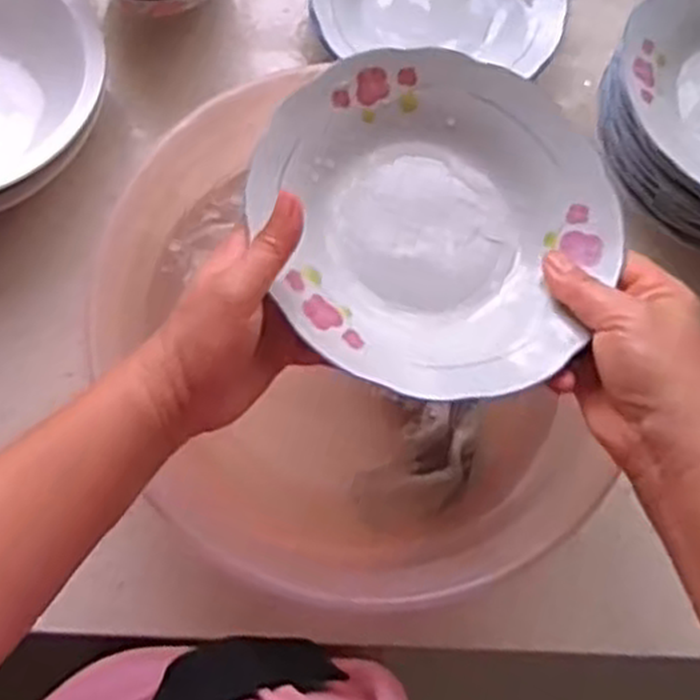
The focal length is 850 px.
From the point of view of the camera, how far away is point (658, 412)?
1.363 feet

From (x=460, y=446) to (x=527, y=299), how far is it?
122mm

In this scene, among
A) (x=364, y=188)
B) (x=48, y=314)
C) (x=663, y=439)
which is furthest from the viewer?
(x=48, y=314)

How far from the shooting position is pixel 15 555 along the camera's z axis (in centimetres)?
36.9

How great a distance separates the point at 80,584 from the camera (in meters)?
0.55

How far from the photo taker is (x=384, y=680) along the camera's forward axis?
0.51m

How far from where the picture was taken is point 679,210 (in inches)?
24.00

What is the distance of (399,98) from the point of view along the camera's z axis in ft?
1.57

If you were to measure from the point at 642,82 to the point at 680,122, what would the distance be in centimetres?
4.2

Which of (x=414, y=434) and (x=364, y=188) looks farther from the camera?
(x=414, y=434)

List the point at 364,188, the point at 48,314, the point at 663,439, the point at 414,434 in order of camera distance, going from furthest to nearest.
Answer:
the point at 48,314 > the point at 414,434 > the point at 364,188 > the point at 663,439

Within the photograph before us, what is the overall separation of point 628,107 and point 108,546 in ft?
1.46

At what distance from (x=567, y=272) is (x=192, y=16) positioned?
40.1 centimetres

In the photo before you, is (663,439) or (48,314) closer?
(663,439)

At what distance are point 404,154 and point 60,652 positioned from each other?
361mm

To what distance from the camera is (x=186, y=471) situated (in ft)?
1.68

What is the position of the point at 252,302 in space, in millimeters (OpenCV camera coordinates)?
(-48, -25, 404)

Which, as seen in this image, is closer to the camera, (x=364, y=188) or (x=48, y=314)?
(x=364, y=188)

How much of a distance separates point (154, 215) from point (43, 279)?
0.16 meters

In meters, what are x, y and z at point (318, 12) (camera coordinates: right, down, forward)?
(-0.026, -0.267, 0.641)

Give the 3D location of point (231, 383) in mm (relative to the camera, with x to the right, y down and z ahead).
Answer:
(-61, 14, 426)

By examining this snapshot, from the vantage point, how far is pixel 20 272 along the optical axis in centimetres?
63.2

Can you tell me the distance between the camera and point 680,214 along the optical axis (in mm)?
611
